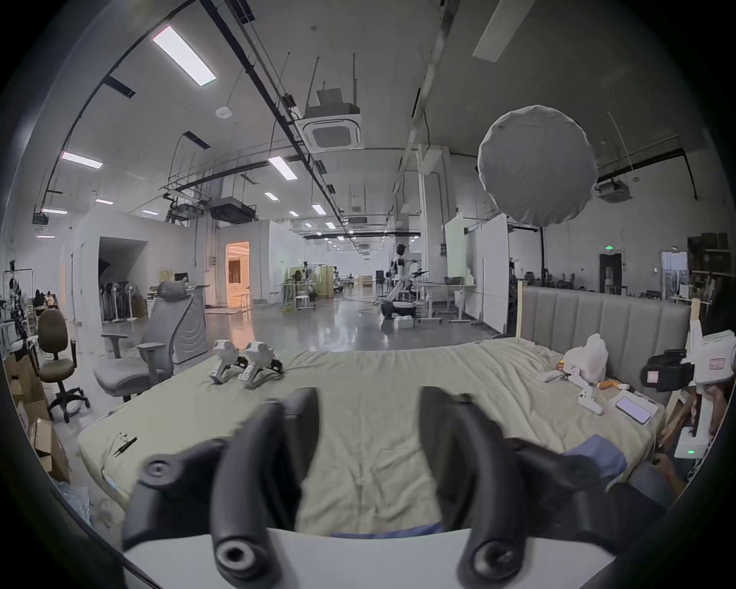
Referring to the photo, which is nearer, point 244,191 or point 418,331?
point 418,331

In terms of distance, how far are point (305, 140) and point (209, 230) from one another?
17.328ft

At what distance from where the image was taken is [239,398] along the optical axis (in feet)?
2.171

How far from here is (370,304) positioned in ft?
20.304

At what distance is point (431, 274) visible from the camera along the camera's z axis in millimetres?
5716

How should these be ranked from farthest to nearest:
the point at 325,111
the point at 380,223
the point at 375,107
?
the point at 380,223, the point at 375,107, the point at 325,111

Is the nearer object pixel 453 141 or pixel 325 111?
pixel 325 111

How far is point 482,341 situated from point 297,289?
5.981m

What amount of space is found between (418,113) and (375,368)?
4891mm

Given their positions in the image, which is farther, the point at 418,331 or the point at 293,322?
the point at 293,322

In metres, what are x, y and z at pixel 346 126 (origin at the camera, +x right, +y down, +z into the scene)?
(-0.339, -2.588, 2.675)

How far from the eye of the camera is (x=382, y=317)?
4.688 m

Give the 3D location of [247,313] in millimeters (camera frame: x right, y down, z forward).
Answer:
(-3332, 519, 5369)

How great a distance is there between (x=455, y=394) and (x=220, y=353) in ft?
3.299

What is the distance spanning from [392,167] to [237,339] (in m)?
6.879

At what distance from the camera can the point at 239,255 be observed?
6.551 m

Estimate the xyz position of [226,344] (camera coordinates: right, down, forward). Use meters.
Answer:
(-0.650, 0.228, 0.840)

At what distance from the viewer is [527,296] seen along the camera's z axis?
1.148 m

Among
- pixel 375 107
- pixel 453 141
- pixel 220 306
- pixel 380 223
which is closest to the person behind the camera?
pixel 375 107

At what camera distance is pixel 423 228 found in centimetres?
606.2

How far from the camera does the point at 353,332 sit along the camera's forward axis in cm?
369.6

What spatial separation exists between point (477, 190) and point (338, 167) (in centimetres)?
473.0

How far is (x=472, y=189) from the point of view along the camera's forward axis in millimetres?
5892
